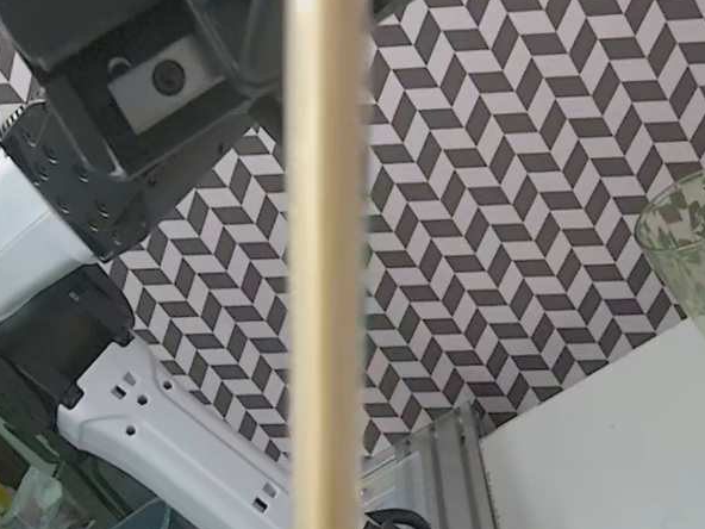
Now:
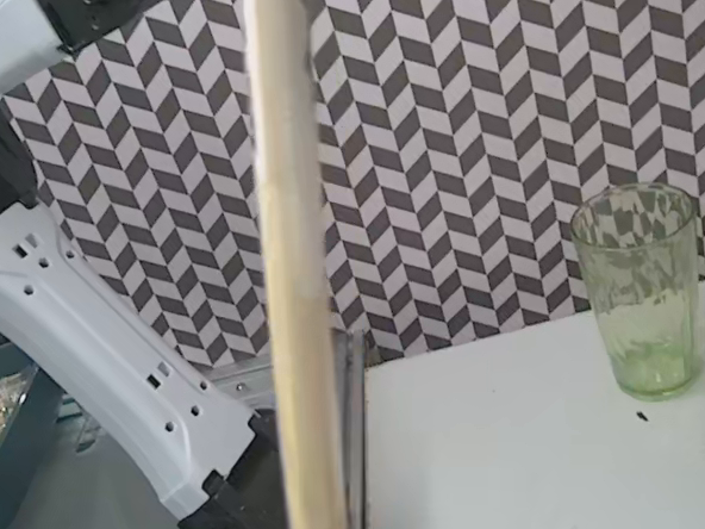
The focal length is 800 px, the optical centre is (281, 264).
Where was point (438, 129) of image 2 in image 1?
[484, 184]
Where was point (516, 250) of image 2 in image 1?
[599, 277]
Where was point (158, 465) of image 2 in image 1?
out of view
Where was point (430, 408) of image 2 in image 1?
[554, 462]
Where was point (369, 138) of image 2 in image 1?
[420, 214]
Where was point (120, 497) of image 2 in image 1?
out of view
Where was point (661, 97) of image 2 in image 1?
[697, 80]
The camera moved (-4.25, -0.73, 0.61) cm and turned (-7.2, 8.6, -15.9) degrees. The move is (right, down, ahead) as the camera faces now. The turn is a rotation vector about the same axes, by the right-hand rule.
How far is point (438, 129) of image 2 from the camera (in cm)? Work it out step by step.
Same point in image 1: (484, 184)
Lens distortion: small, but non-square pixels can throw off triangulation
Estimated depth ≈ 68.5 cm
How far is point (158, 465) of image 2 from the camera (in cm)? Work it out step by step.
Same point in image 1: out of view, so can't triangulate
Estimated depth ≈ 44.3 cm
